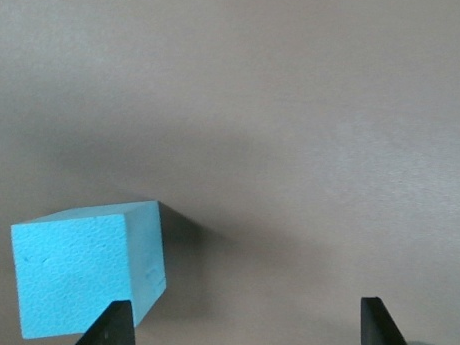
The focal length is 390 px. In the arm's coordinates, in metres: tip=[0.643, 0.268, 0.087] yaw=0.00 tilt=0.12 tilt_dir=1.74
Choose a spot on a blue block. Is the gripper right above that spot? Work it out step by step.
Blue block: pixel (83, 258)
Spot straight below the gripper: (258, 254)
Error right in the image ~ -0.086 m
Error up in the image ~ 0.012 m
Image right, in the arm's axes = (cos(yaw), sin(yaw)) = (cos(0.00), sin(0.00)) = (1.000, 0.000)
Image up, in the arm's axes = (-sin(yaw), cos(yaw)) = (0.000, 1.000)
Move = error right * image right + error up * image up = -0.086 * (1.000, 0.000) + 0.012 * (0.000, 1.000) = (-0.086, 0.012) m
New position = tip + move = (0.643, 0.268) + (-0.086, 0.012) = (0.557, 0.280) m
Length of the move = sqrt((-0.086)**2 + 0.012**2) = 0.087 m
Lined up (within 0.02 m)? 0.087 >= 0.02, so no
